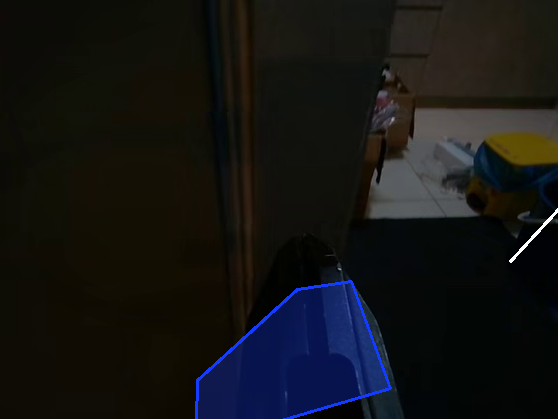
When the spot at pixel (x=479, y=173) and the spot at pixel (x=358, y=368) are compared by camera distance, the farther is the spot at pixel (x=479, y=173).
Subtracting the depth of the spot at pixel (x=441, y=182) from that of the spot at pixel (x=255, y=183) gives -49.0 inches.
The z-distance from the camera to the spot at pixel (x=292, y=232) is 4.2 inches.
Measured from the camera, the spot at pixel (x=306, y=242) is 3.6 inches away.
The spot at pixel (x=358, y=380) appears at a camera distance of 2.5 inches.
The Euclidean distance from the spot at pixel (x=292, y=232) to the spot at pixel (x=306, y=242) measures 0.6 inches.
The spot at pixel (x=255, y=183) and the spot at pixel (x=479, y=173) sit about 50.6 inches from each other.
